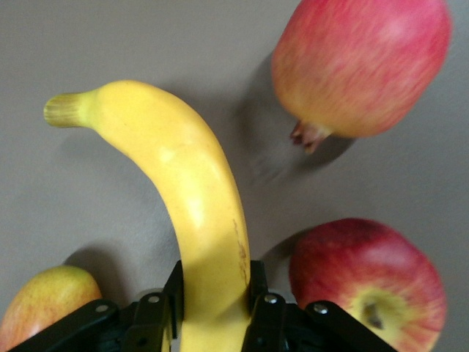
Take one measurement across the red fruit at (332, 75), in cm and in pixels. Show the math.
Real size ≈ 6.8 cm
Edges: (272, 75), (435, 75)
Size in pixels = 435 − 272 = 163 px
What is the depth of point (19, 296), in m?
0.162
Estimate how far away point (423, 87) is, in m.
0.116
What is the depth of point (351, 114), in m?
0.120
